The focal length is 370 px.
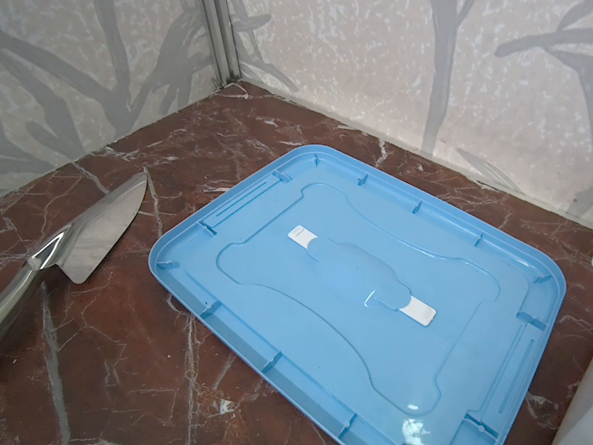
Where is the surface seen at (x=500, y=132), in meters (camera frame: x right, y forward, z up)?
(0.251, 0.423, 0.104)

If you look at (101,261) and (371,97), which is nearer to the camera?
(101,261)

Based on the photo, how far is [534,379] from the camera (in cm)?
25.6

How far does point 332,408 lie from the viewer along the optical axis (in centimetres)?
26.1

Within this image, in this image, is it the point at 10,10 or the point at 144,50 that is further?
the point at 144,50

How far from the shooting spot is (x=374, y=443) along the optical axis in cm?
24.1

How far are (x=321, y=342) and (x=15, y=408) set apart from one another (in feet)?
0.736

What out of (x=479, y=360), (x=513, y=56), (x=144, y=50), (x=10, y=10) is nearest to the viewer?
(x=479, y=360)

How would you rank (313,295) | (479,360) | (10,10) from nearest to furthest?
1. (479,360)
2. (313,295)
3. (10,10)

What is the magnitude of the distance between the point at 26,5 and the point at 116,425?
47.0 cm

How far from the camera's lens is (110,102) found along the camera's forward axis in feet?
2.022

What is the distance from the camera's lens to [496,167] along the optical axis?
17.57 inches

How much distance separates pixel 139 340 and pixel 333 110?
420mm

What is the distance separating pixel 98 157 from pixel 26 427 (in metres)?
0.319

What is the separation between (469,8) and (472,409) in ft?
1.246

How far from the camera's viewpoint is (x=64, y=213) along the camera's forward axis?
1.492 ft

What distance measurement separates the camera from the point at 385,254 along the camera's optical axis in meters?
0.357

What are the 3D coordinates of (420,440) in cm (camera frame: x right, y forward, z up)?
(8.6, 23.6, -14.2)

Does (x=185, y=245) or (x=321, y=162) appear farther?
(x=321, y=162)

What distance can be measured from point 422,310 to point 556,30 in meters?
0.293

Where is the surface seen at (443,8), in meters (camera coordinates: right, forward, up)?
(0.167, 0.408, 0.225)

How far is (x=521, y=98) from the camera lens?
388 mm

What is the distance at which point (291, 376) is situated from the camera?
28.3 cm
